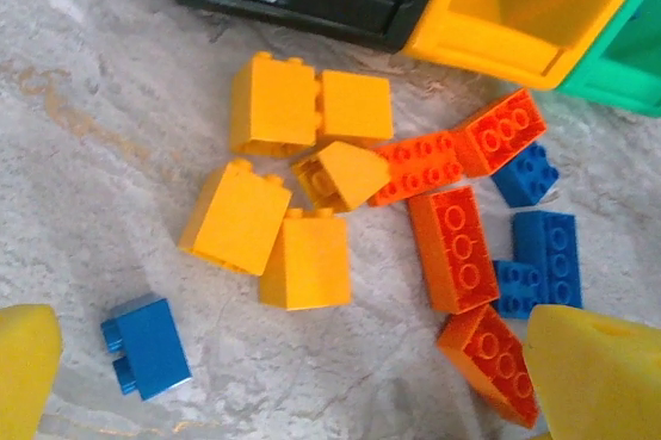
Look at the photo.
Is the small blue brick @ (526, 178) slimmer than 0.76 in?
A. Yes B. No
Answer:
B. No
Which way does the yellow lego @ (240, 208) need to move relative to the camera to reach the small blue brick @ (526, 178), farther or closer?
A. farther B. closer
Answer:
A. farther
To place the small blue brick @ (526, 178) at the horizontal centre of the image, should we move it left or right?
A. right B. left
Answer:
B. left
